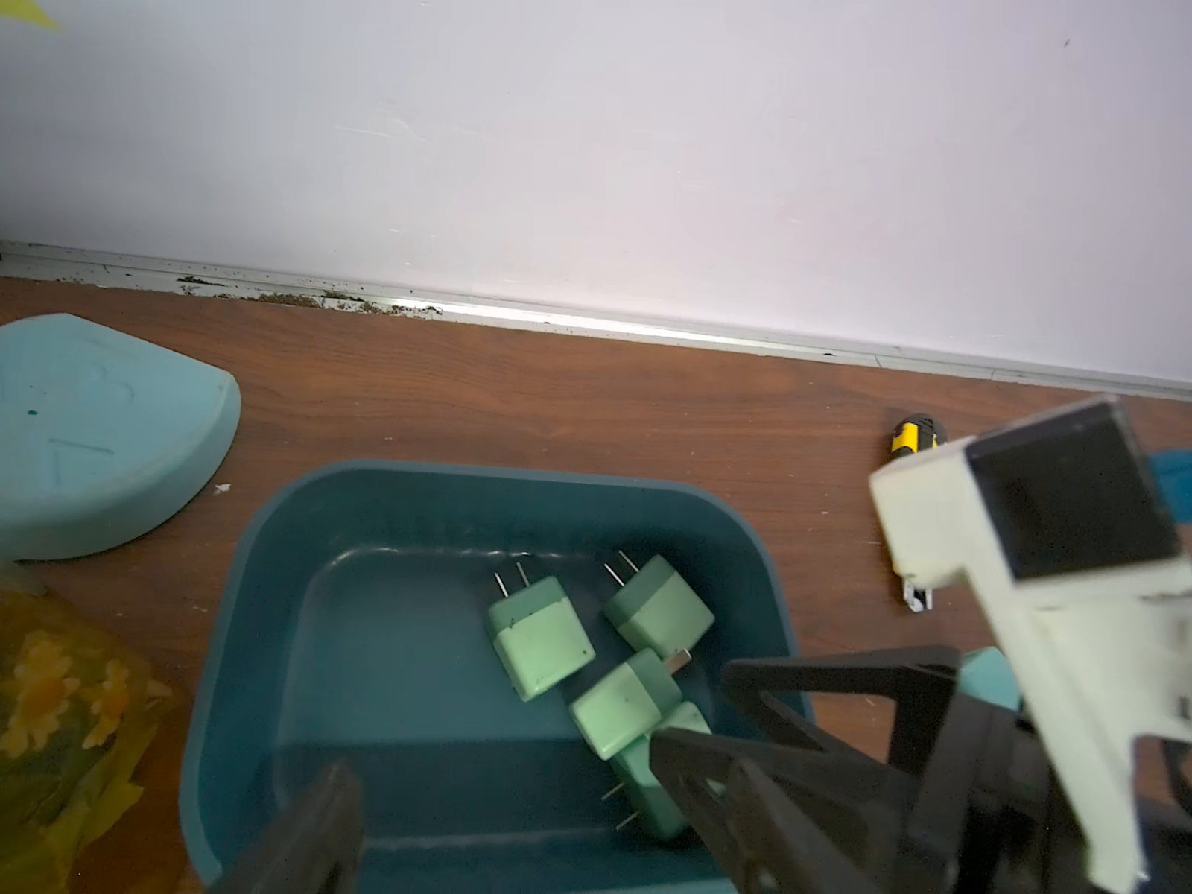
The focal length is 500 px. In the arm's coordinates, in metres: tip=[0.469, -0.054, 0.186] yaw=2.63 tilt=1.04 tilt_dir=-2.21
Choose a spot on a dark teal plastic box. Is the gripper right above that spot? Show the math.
Dark teal plastic box: at (352, 662)
Spot straight below the gripper: (461, 802)
Gap right in the image ≈ -0.059 m
Gap up in the image ≈ 0.056 m
Image right, in the arm's axes = (cos(yaw), sin(yaw)) = (cos(2.63), sin(2.63)) = (-0.872, 0.490)
Image up, in the arm's axes = (-sin(yaw), cos(yaw)) = (-0.490, -0.872)
Move = gap right * image right + gap up * image up = -0.059 * (-0.872, 0.490) + 0.056 * (-0.490, -0.872) = (0.024, -0.078) m
Goal = tip + move = (0.469, -0.054) + (0.024, -0.078) = (0.493, -0.132) m
Distance to move = sqrt(0.024^2 + (-0.078)^2) = 0.082 m
Lined up (within 0.02 m)? 0.082 >= 0.02, so no
